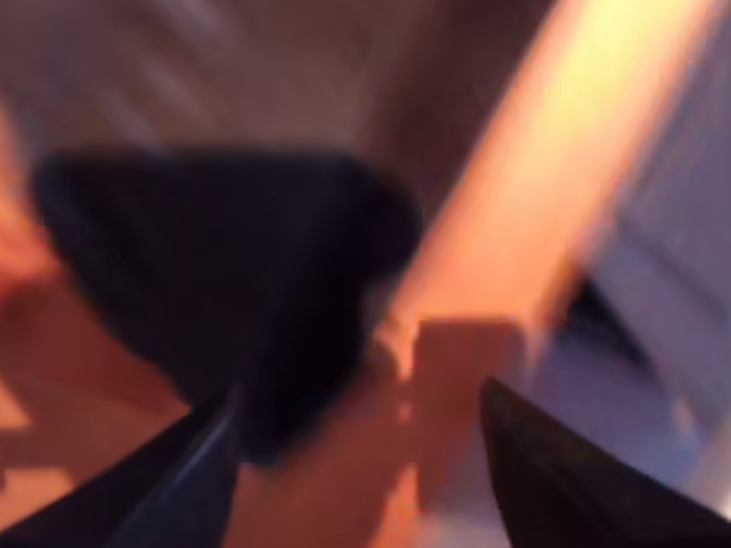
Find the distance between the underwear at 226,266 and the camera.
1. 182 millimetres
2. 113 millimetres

1

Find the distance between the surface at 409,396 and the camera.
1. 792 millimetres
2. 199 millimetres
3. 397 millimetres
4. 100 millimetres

2

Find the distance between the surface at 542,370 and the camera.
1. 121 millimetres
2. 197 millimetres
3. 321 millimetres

2

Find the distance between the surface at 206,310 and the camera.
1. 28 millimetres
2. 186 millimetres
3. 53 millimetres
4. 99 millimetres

2

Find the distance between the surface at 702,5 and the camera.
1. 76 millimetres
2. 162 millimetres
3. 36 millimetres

2

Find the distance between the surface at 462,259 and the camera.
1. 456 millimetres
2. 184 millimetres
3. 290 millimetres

2

